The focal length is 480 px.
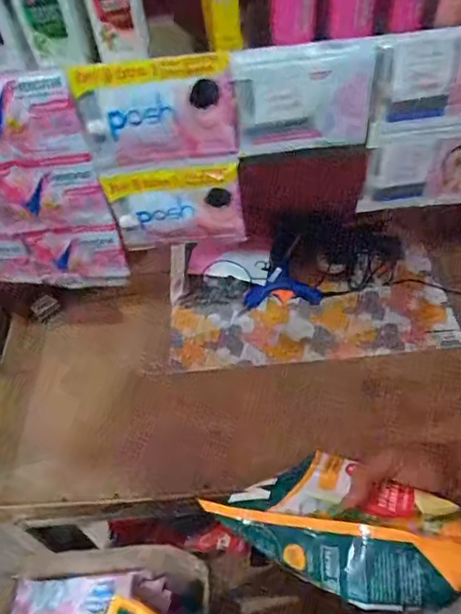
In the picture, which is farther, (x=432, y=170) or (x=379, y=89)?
(x=432, y=170)

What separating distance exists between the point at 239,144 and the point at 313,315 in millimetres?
435

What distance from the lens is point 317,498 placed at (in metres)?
0.423

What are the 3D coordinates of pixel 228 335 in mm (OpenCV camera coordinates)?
(-3, 48, 819)

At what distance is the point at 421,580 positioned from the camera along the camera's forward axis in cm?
35.6

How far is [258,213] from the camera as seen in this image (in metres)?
0.838

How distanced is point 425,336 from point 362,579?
483mm

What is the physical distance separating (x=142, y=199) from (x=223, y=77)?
0.142 meters

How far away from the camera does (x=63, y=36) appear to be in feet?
1.671

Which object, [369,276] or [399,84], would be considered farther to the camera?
[369,276]

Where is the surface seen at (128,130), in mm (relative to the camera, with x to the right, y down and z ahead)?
(-89, -153, 416)

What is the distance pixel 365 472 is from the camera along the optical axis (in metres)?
0.436

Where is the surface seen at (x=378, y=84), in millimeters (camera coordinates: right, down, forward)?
(123, -185, 398)

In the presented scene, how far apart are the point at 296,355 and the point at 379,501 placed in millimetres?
371

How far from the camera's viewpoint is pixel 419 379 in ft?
2.406

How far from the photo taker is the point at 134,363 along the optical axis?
2.590 feet

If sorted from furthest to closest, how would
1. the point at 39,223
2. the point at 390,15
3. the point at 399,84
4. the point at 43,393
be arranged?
the point at 43,393 > the point at 390,15 > the point at 39,223 > the point at 399,84

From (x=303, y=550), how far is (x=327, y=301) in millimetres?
498

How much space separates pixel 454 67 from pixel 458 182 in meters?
0.113

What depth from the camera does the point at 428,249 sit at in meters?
0.878

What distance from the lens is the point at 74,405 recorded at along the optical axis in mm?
776

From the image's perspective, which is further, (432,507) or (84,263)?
(84,263)

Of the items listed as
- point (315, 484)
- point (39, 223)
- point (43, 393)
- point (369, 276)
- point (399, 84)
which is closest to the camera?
point (399, 84)
